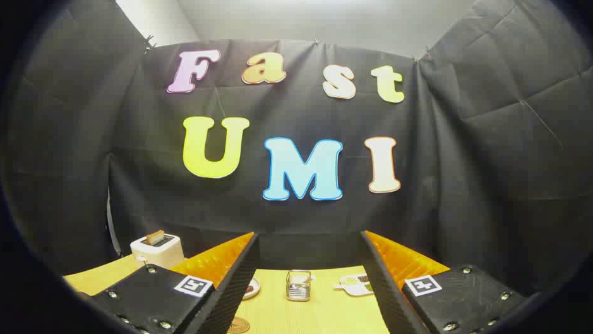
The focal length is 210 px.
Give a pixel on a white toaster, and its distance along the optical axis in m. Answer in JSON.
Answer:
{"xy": [156, 248], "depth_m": 0.518}

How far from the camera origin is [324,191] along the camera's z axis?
0.851 metres

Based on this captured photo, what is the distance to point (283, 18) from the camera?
1.899 metres

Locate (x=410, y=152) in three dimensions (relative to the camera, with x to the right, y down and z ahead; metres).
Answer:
(0.554, -0.076, 0.895)

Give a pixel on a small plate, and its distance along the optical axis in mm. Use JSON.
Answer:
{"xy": [254, 287], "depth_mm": 588}

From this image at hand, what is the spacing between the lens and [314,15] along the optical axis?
1.797 meters

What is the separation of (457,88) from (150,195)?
1637 millimetres

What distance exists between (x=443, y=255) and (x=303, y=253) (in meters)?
0.623

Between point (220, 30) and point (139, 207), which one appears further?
point (220, 30)

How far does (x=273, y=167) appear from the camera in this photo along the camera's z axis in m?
0.865

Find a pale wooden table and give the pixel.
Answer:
(331, 329)

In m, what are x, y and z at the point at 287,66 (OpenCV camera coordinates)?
(-0.055, -0.597, 0.963)

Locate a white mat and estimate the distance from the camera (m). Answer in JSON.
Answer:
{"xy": [354, 284], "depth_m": 0.596}

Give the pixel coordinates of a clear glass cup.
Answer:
(297, 286)

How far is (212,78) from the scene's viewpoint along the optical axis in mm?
951

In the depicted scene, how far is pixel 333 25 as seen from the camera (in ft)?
6.185

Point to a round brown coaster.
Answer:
(238, 325)

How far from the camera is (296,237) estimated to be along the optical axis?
0.827m

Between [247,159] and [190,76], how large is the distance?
0.677 m

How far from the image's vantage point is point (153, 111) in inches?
36.02

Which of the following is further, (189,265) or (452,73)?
(452,73)

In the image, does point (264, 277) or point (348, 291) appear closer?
point (348, 291)

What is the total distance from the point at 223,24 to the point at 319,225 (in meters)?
3.027
